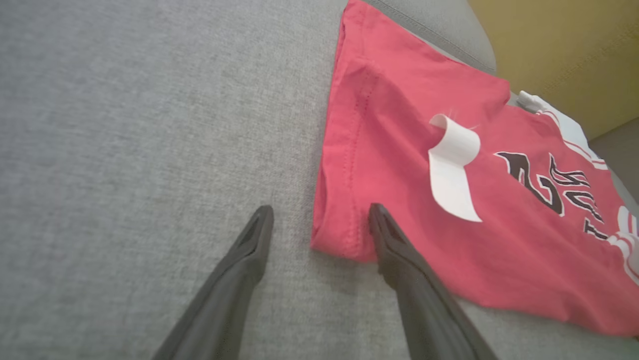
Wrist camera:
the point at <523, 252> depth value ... 12.9 centimeters
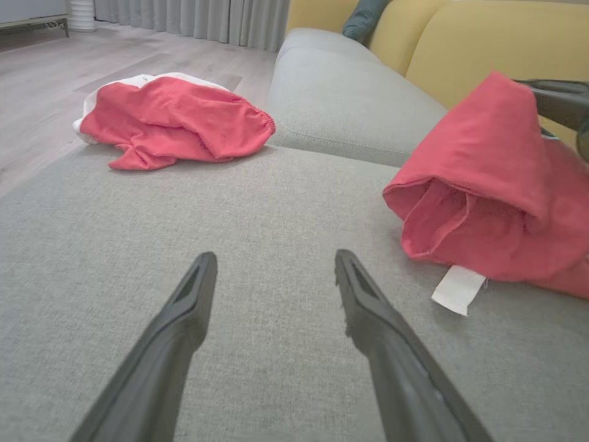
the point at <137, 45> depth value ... 246.6 centimeters
